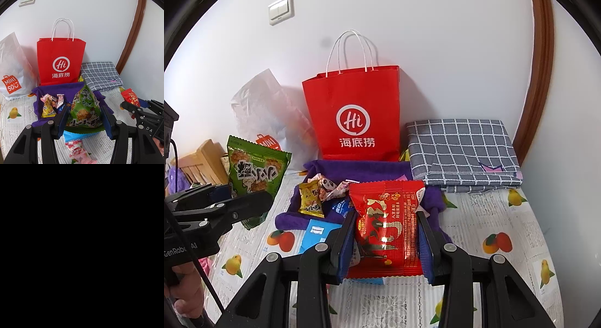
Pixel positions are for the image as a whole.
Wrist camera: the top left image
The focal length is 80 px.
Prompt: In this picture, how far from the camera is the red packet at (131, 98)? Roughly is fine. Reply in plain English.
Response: From where the picture was taken, the red packet at (131, 98) is about 15 cm away.

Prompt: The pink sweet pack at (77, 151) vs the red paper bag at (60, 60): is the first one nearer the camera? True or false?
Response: True

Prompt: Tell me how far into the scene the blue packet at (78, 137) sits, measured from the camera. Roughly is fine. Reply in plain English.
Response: The blue packet at (78, 137) has a depth from the camera of 21 cm.

